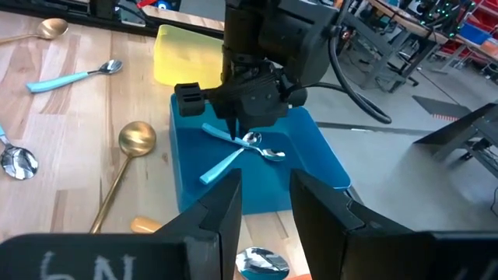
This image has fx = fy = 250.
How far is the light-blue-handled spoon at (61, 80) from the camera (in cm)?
39.2
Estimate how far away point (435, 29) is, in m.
2.818
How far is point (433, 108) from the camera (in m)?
3.414
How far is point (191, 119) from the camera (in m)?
0.423
